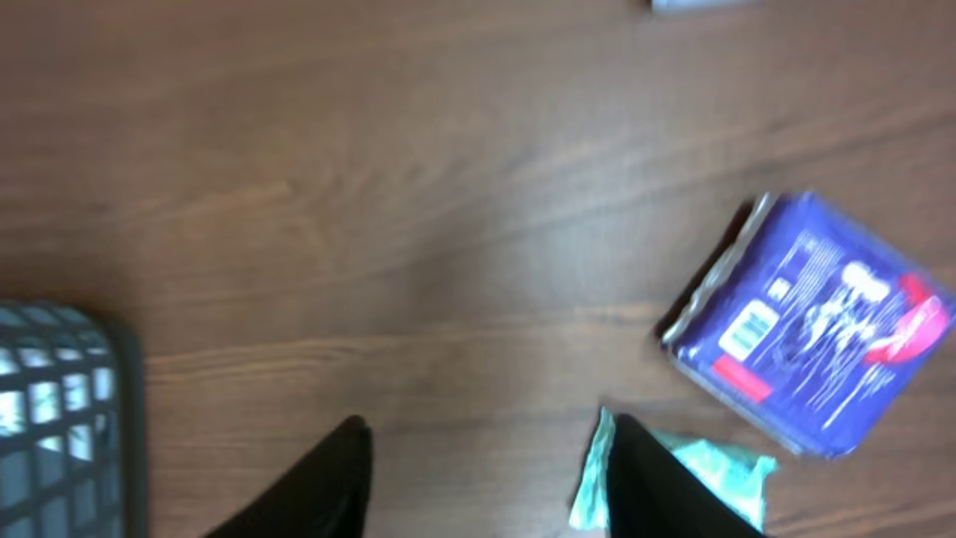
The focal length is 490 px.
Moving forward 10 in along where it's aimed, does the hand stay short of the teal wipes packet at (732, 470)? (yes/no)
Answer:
no
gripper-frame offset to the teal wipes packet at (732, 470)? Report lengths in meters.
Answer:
right 0.173 m; down 0.195 m; forward 0.165 m
